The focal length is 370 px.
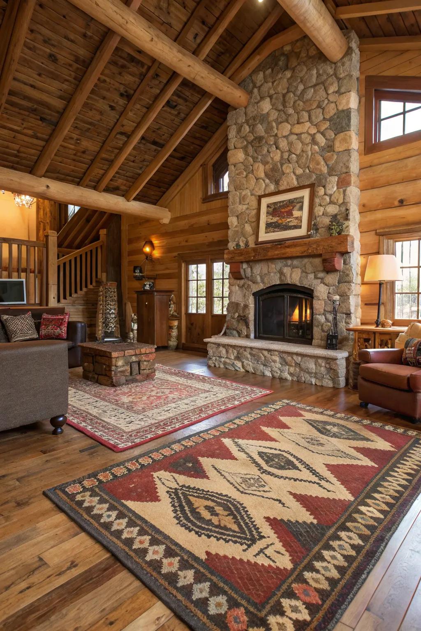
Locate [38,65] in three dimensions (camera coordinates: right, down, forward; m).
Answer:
(-2.17, -3.16, 4.66)

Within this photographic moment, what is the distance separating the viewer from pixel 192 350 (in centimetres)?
730

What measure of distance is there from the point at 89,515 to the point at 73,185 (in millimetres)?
5860

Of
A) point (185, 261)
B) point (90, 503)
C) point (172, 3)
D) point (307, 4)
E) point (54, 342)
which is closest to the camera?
point (90, 503)

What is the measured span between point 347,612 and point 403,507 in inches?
32.6

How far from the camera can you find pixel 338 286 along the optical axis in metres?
4.80

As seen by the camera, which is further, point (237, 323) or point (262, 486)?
point (237, 323)

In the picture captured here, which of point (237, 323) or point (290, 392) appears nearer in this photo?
point (290, 392)

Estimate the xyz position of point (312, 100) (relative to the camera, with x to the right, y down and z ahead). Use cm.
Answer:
(140, -295, 506)

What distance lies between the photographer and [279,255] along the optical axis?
5297 millimetres

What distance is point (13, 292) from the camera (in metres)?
6.50

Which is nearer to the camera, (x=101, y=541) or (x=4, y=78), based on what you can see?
(x=101, y=541)

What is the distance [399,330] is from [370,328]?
32cm

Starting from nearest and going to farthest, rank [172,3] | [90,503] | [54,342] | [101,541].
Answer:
1. [101,541]
2. [90,503]
3. [54,342]
4. [172,3]

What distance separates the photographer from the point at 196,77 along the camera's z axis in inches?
201

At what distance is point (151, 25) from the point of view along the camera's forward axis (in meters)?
4.45

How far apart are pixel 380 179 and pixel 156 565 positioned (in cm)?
484

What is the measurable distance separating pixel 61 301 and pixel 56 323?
339cm

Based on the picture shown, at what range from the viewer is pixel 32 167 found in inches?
229

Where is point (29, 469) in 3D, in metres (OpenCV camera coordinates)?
(-1.15, 0.98, 2.35)

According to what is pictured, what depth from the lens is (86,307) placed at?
8.61 meters

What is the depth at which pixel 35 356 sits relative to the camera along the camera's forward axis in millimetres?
2668

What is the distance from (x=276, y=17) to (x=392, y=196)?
9.61ft
